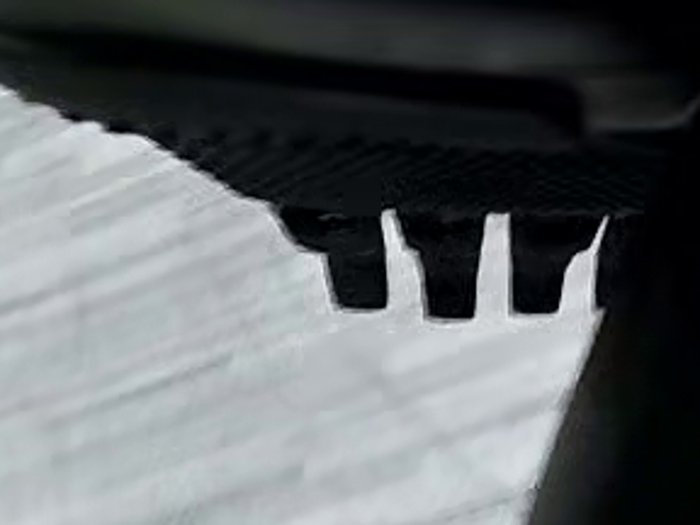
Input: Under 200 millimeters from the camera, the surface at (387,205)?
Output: yes
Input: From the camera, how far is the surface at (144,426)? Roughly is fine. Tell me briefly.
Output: Looking through the camera, the surface at (144,426) is about 29 inches away.
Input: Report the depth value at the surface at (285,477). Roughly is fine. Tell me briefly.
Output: The surface at (285,477) is at a depth of 26 inches.
